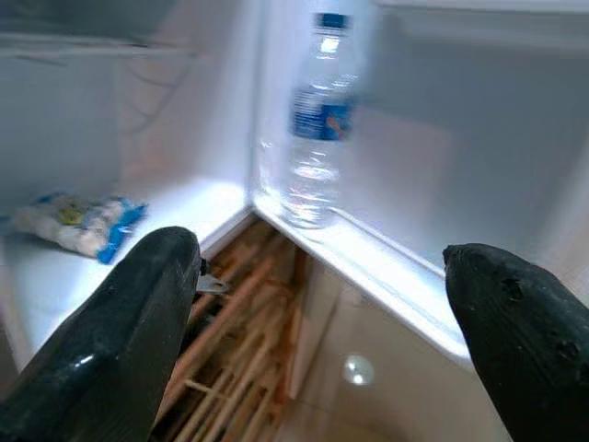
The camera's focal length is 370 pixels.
**Question:** Which has the larger distance to the camera, pixel <550, 305> or the small blue-and-white packet? Answer in a sentence.
**Answer:** It's the small blue-and-white packet.

